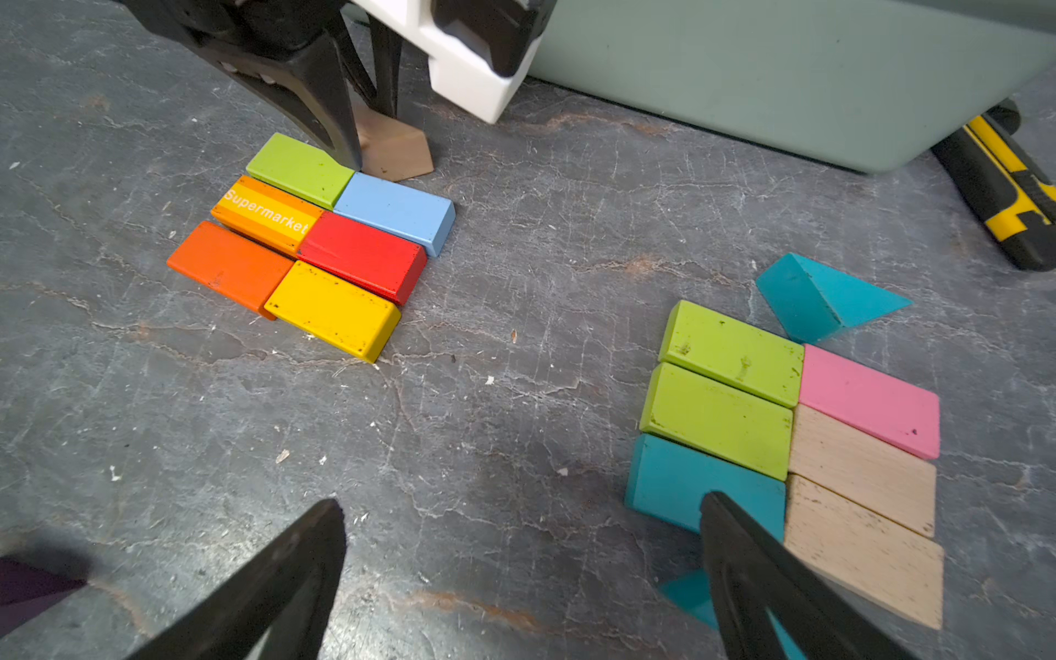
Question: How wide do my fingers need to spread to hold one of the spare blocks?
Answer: about 3.0 centimetres

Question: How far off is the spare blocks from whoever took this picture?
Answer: about 16.3 centimetres

